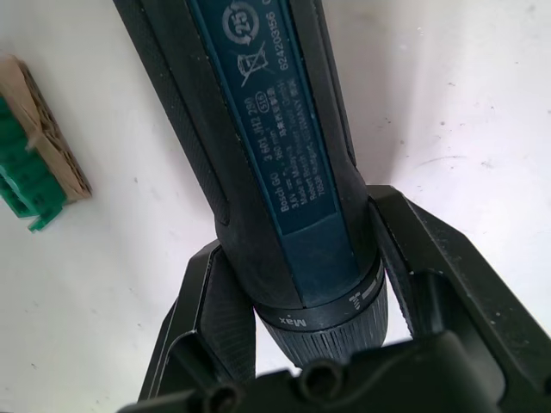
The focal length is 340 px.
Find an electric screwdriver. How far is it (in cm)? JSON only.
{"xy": [261, 126], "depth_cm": 6.2}
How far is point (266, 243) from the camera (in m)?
0.072
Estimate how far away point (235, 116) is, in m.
0.061
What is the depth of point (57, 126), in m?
0.102
